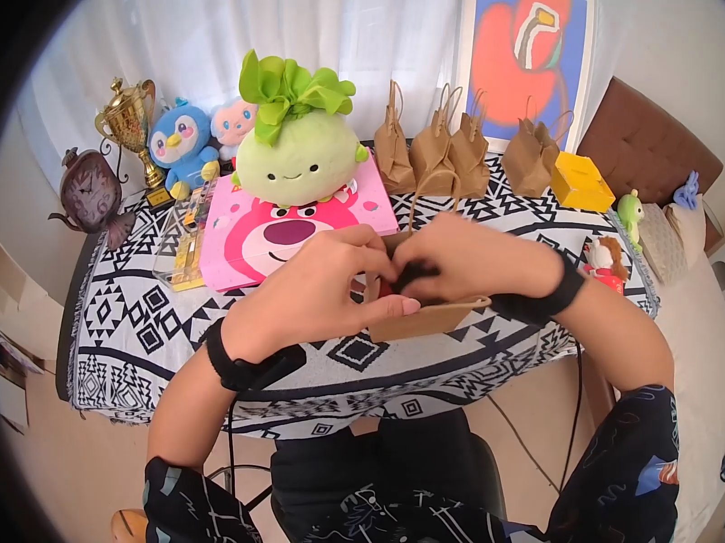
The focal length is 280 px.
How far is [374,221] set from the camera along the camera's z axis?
41.4 centimetres

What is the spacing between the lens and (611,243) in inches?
15.00

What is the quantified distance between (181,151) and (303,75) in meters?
0.364

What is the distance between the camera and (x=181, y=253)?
453 mm

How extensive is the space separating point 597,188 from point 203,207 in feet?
3.095

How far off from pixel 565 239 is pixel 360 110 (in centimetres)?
53.6

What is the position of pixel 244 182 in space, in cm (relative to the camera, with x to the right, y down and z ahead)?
(-16.9, -12.4, 35.5)

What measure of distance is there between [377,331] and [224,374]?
0.233 meters

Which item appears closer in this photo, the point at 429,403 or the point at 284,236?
the point at 284,236

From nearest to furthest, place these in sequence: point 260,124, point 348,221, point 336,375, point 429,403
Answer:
1. point 260,124
2. point 336,375
3. point 348,221
4. point 429,403

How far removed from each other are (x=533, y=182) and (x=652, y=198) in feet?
3.395

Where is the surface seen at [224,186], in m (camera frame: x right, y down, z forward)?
(-0.269, -0.161, 0.474)

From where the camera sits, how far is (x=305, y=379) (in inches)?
14.23

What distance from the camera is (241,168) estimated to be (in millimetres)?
344

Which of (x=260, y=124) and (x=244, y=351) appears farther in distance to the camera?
(x=260, y=124)

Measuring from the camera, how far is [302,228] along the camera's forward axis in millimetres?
410

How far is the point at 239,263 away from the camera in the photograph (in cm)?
38.4

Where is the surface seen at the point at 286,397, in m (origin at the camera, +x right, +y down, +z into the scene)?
(-0.112, 0.173, 0.354)

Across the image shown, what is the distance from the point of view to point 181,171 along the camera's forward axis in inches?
19.80

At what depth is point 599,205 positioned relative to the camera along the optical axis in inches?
21.02

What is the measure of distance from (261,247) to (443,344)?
30.0cm

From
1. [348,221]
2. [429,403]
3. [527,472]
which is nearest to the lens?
[348,221]

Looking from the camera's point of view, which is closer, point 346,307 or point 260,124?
point 346,307
